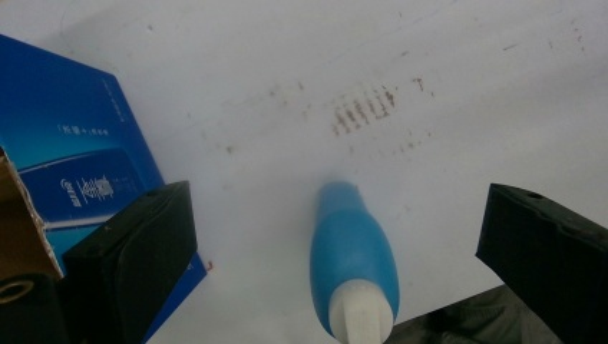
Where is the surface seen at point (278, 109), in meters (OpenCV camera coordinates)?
(-0.027, -0.068, 0.335)

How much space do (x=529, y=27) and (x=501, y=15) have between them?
32 mm

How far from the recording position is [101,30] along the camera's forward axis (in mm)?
335

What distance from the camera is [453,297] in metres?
0.349

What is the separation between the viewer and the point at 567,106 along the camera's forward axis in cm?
32.2

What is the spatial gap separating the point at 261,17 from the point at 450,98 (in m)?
0.216

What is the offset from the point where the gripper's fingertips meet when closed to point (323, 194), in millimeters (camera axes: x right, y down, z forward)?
(10, 16, 215)

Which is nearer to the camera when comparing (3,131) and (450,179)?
(3,131)

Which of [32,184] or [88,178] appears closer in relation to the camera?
[32,184]

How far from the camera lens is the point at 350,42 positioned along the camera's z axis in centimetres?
32.4

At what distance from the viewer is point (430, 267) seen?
347 millimetres

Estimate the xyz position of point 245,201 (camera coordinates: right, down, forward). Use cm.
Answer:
(-6.5, 3.2, 34.8)

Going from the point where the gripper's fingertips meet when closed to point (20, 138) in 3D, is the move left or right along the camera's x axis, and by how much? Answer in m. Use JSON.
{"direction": "left", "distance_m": 0.193}

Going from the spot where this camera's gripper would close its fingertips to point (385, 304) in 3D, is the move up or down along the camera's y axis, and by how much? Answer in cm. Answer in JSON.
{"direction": "down", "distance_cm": 6.0}

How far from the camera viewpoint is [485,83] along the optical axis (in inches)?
12.71

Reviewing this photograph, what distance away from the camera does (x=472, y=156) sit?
0.331 meters

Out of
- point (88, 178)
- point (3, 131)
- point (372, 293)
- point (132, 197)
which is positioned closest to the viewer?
point (372, 293)

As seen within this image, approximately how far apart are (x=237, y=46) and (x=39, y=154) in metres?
0.203

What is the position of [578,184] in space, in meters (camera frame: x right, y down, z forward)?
(0.293, 0.013, 0.329)

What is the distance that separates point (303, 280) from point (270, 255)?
0.047 meters

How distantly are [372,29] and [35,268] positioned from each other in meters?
0.388

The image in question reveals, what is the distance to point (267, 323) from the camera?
362mm

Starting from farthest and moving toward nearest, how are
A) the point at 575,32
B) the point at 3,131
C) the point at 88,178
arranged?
1. the point at 575,32
2. the point at 88,178
3. the point at 3,131

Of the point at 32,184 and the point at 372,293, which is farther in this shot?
the point at 32,184

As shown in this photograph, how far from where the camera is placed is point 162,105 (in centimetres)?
34.1

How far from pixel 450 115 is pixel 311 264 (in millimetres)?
233

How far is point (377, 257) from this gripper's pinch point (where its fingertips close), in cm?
8.9
